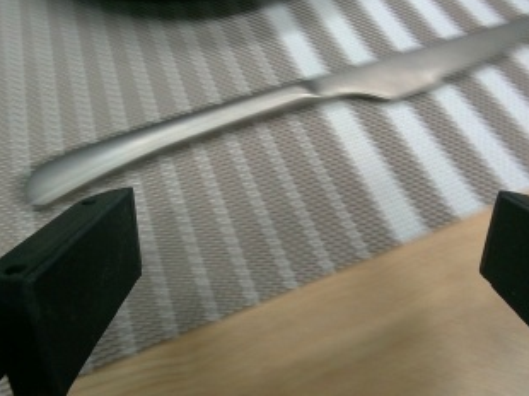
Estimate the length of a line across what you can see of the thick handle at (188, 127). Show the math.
Physical span ≈ 11.0 cm
Edge pixels: (26, 190), (308, 82)
Span in pixels = √((308 − 26)² + (190 − 82)²) = 302 px
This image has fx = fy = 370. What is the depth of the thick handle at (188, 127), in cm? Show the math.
Distance from the camera = focal length × physical span / span in pixels = 370 × 11.0 / 302 = 13.5 cm
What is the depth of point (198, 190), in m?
0.132
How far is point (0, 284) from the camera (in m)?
0.056
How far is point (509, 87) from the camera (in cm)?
15.2
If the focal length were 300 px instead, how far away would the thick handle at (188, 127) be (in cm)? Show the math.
Distance from the camera = focal length × physical span / span in pixels = 300 × 11.0 / 302 = 10.9 cm
